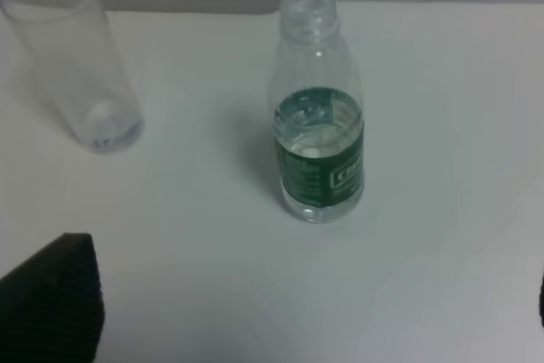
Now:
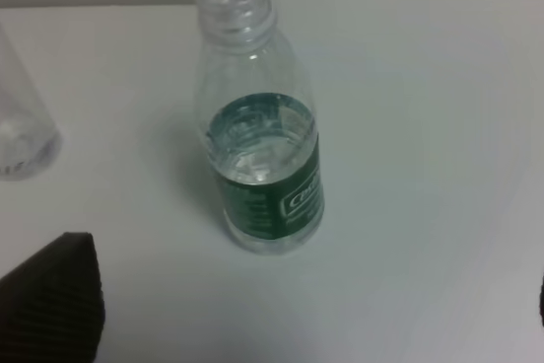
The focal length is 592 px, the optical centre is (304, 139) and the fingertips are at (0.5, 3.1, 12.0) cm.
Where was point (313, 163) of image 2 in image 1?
[358, 145]
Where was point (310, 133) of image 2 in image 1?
[357, 122]
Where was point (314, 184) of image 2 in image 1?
[358, 163]
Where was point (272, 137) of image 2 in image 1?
[323, 125]
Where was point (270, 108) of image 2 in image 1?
[325, 101]
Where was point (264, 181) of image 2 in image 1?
[319, 156]
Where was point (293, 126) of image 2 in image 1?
[341, 117]
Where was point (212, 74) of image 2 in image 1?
[285, 66]
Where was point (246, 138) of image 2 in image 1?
[303, 125]
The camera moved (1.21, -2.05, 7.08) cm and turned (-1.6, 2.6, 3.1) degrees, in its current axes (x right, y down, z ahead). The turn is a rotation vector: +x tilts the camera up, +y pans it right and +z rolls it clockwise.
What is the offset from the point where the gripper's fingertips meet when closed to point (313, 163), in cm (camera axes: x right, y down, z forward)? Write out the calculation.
Match in image 1: (358, 145)
Lens distortion: small
Without the rotation = (358, 145) rotated by (1.6, -2.6, -3.1) degrees = (331, 126)
Parallax in y = 126 − 163 = -37 px
Pixels from centre = 126 − 139 = -13 px
Depth = (focal length × move down − pixels from centre × move ahead) ÷ parallax = (592 × (-2.05) − (-13) × 7.08) ÷ (-37) = (-1213.6 − (-92.04)) ÷ (-37) = -1121.56 ÷ (-37) = 30.3 cm
Right of the camera = (x − centre x) × depth ÷ focal length = (313 − 304) × 30.3 ÷ 592 = 0.5 cm
Down from the camera = (y − centre y) × depth ÷ focal length = (163 − 139) × 30.3 ÷ 592 = 1.2 cm
Offset = (right, down, depth) − fingertips = (0.5, 1.2, 30.3) − (0.5, 3.1, 12.0) = (0.0, -1.9, 18.3) cm
Would closing now pinch that exact spot? no
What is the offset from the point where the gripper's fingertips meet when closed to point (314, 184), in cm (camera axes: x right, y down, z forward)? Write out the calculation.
Match in image 1: (358, 163)
Lens distortion: small
Without the rotation = (358, 163) rotated by (1.6, -2.6, -3.1) degrees = (332, 144)
Parallax in y = 144 − 184 = -40 px
Pixels from centre = 144 − 139 = 5 px
Depth = (focal length × move down − pixels from centre × move ahead) ÷ parallax = (592 × (-2.05) − 5 × 7.08) ÷ (-40) = (-1213.6 − 35.4) ÷ (-40) = -1249 ÷ (-40) = 31.2 cm
Right of the camera = (x − centre x) × depth ÷ focal length = (314 − 304) × 31.2 ÷ 592 = 0.5 cm
Down from the camera = (y − centre y) × depth ÷ focal length = (184 − 139) × 31.2 ÷ 592 = 2.4 cm
Offset = (right, down, depth) − fingertips = (0.5, 2.4, 31.2) − (0.5, 3.1, 12.0) = (0.0, -0.7, 19.2) cm
Would closing now pinch that exact spot? no
